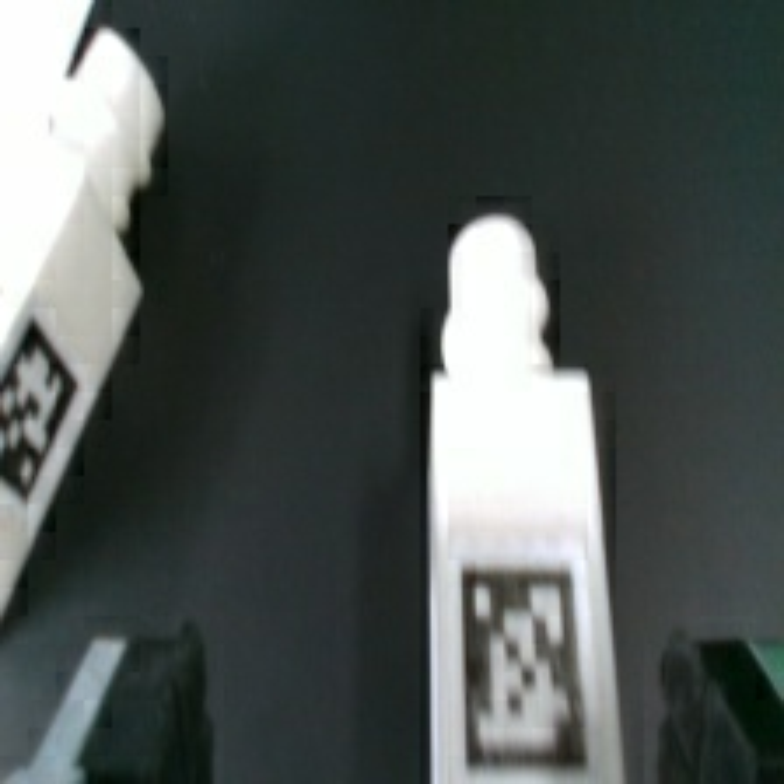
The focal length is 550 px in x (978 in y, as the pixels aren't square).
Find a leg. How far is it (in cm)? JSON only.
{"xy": [516, 491], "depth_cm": 10.2}
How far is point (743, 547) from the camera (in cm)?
12.9
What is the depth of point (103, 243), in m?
0.133
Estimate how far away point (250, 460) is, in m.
0.137
